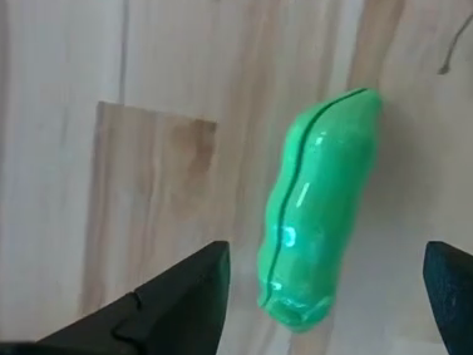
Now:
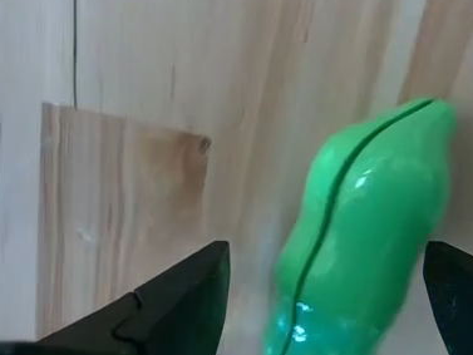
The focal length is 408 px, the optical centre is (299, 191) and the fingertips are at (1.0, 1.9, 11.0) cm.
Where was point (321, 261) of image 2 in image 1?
[295, 195]
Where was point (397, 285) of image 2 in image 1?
[348, 211]
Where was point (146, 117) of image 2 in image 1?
[172, 110]
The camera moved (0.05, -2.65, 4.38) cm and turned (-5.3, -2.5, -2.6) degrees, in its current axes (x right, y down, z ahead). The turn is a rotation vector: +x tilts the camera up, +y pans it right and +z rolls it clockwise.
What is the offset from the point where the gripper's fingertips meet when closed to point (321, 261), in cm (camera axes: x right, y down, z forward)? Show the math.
Match in image 1: (295, 195)
Lens distortion: small
Corrected for the turn = (295, 195) rotated by (5.3, 2.5, 2.6) degrees = (314, 157)
Disparity in y = 157 - 261 = -104 px
Pixels from centre = 157 - 191 = -34 px
Depth = (focal length * move down - pixels from centre * move ahead) / disparity = (408 * (-2.65) - (-34) * 4.38) / (-104) = (-1081.2 - (-148.92)) / (-104) = -932.28 / (-104) = 9.0 cm
Right of the camera = (x - centre x) * depth / focal length = (321 - 299) * 9.0 / 408 = 0.5 cm
Down from the camera = (y - centre y) * depth / focal length = (261 - 191) * 9.0 / 408 = 1.5 cm
From the fingertips = (right, down, depth) - fingertips = (0.5, 1.5, 9.0) - (1.0, 1.9, 11.0) = (-0.5, -0.4, -2.0) cm
Between the fingers? maybe
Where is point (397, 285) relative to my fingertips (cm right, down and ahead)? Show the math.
Match in image 1: (348, 211)
Lens distortion: small
Corrected for the turn = (348, 211) rotated by (5.3, 2.5, 2.6) degrees = (366, 176)
Disparity in y = 176 - 285 = -109 px
Pixels from centre = 176 - 191 = -15 px
Depth = (focal length * move down - pixels from centre * move ahead) / disparity = (408 * (-2.65) - (-15) * 4.38) / (-109) = (-1081.2 - (-65.7)) / (-109) = -1015.5 / (-109) = 9.3 cm
Right of the camera = (x - centre x) * depth / focal length = (397 - 299) * 9.3 / 408 = 2.2 cm
Down from the camera = (y - centre y) * depth / focal length = (285 - 191) * 9.3 / 408 = 2.1 cm
From the fingertips = (right, down, depth) - fingertips = (2.2, 2.1, 9.3) - (1.0, 1.9, 11.0) = (1.2, 0.2, -1.7) cm
Between the fingers? yes
